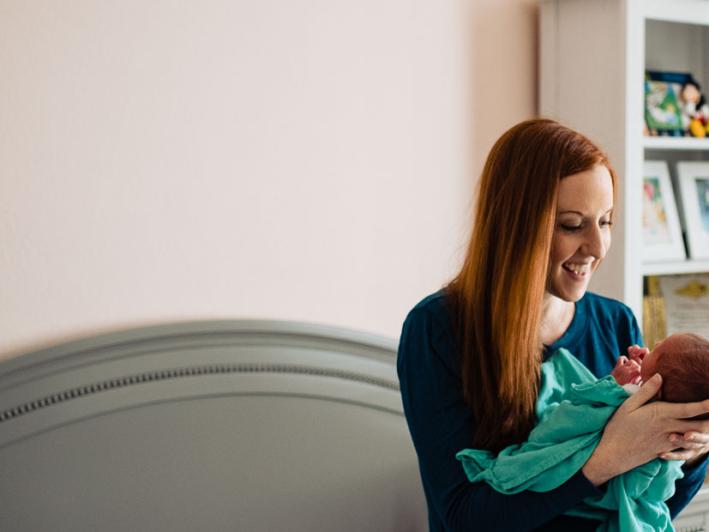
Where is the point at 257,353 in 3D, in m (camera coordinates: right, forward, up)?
(-0.20, 2.60, -0.18)

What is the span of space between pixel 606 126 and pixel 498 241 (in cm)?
146

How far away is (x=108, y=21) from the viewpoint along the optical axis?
8.15 feet

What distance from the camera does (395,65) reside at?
2.82 metres

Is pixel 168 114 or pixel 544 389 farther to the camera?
pixel 168 114

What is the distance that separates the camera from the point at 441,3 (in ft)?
9.44

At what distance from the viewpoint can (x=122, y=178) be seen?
2.50 metres

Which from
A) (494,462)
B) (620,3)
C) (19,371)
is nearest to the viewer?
(494,462)

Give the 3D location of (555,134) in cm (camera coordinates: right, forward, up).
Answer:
(24, 147, 16)

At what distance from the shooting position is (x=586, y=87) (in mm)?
2866

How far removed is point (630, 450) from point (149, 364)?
1348mm

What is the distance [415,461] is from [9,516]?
2.92 ft

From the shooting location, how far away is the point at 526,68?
3.03 meters

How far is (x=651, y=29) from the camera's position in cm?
315

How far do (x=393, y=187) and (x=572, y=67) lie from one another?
53 centimetres

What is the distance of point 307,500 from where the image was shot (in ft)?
8.72

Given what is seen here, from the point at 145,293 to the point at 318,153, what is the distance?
1.60 ft

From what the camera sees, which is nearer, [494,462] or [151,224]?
[494,462]

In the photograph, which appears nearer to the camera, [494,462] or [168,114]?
[494,462]

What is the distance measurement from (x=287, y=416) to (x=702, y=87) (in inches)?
57.8

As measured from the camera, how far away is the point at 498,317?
141 centimetres

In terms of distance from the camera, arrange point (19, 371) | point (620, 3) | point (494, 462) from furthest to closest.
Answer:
point (620, 3) → point (19, 371) → point (494, 462)

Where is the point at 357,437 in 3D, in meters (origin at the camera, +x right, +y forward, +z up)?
(0.01, 2.73, -0.38)
